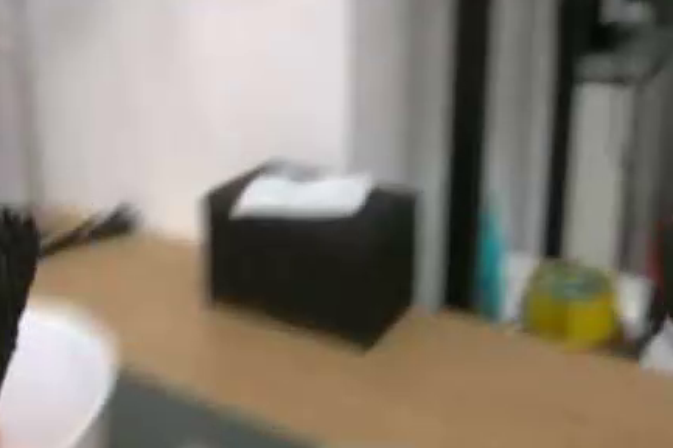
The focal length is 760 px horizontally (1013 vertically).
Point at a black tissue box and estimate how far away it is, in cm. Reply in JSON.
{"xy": [328, 276], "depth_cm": 75.7}
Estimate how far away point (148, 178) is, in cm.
103.5
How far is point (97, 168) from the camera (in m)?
1.084
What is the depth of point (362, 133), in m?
0.898
